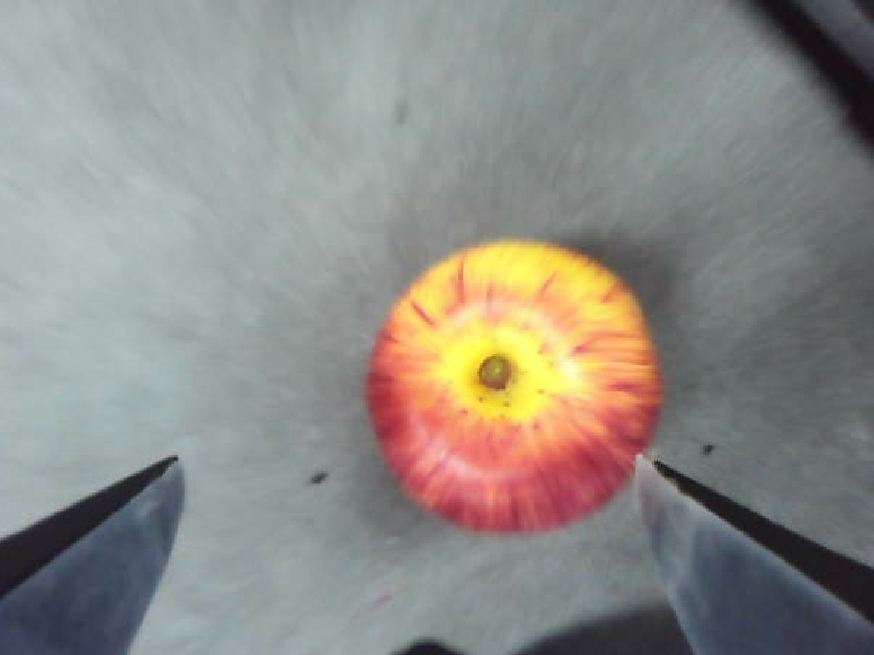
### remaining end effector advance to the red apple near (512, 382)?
0.016 meters

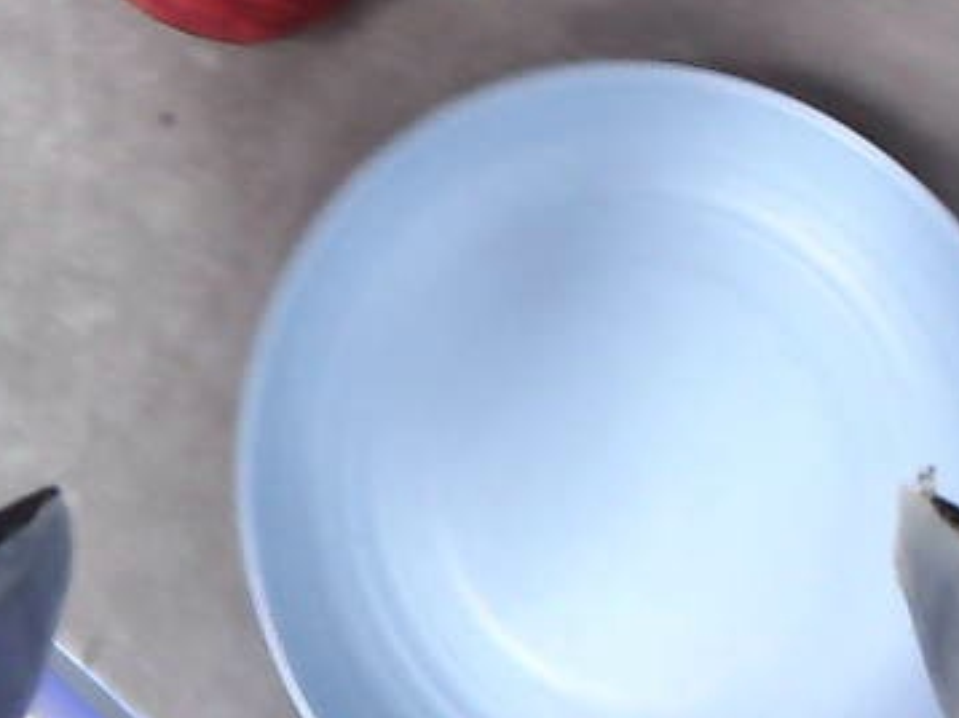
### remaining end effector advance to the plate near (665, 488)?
0.151 meters

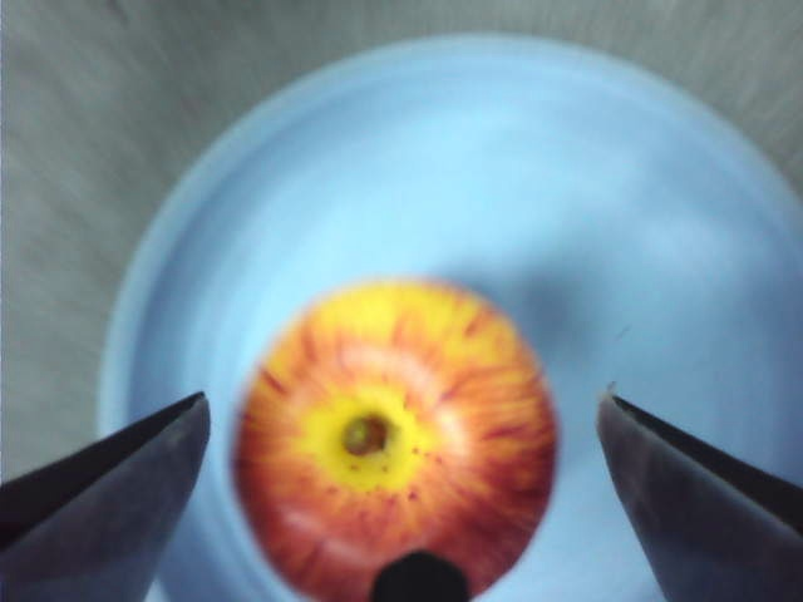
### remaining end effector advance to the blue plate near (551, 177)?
0.066 meters

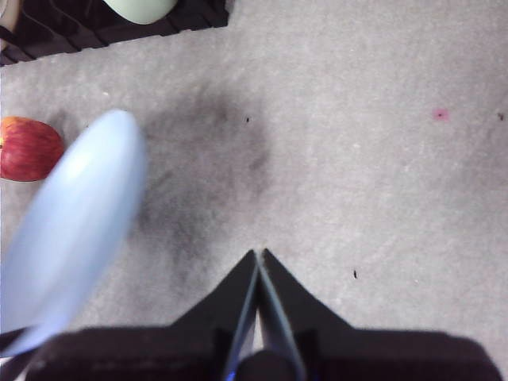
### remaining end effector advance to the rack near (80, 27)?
0.334 meters

